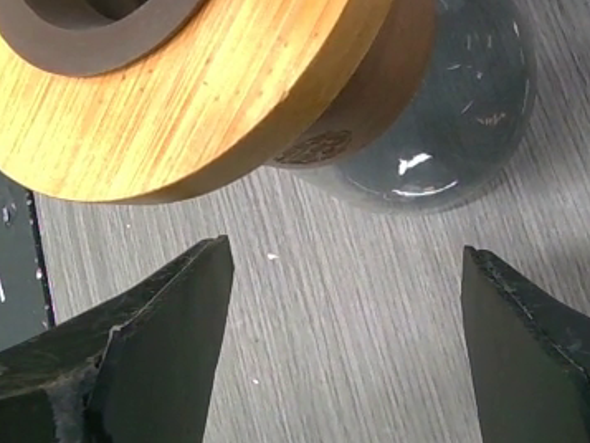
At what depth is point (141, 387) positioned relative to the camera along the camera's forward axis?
0.095m

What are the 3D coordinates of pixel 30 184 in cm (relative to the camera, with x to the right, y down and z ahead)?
(-4.3, -0.6, 11.0)

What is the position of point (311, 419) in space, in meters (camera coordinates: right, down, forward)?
(0.007, 0.073, 0.246)

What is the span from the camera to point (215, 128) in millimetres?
90

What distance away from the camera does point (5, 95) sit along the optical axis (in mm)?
113

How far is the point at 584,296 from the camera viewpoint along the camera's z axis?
19.5cm

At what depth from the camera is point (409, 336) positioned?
0.741 ft

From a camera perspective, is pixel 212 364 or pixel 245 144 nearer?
pixel 245 144

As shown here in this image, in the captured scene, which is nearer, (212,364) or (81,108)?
(81,108)

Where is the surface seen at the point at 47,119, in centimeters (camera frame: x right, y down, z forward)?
(-4.0, -1.7, 10.7)

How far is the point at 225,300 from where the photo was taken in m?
0.152

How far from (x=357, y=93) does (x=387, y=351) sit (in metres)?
0.126

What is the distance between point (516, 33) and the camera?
0.662 ft

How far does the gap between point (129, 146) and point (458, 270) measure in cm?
14.6

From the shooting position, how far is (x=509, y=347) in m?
0.103

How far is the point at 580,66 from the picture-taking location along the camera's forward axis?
0.196m

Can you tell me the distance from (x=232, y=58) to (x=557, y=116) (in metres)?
0.145

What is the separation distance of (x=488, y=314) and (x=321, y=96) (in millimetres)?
57

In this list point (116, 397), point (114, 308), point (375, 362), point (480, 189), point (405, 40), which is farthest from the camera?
point (375, 362)

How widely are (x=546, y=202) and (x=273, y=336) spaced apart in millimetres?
115

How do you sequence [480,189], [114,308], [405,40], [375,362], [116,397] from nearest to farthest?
1. [116,397]
2. [114,308]
3. [405,40]
4. [480,189]
5. [375,362]

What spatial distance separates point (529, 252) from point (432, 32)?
9.0cm

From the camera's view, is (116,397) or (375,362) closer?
(116,397)
